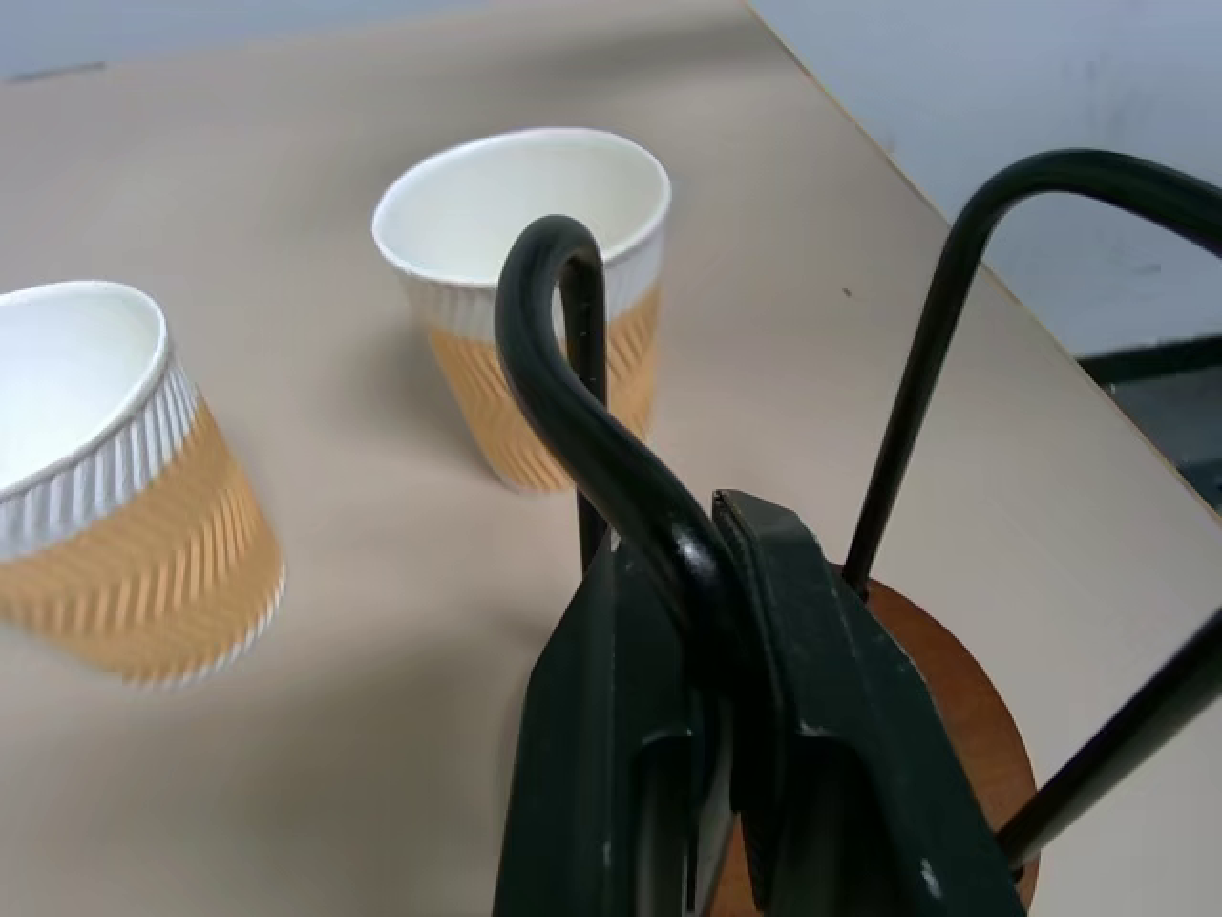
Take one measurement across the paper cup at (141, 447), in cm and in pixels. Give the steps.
Physical size ≈ 9.7 cm
Edge pixels: (141, 293), (141, 681)
Size in pixels = 681 - 293 = 388 px
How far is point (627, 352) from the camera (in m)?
0.192
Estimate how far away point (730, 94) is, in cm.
37.9
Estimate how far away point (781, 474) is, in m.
0.218
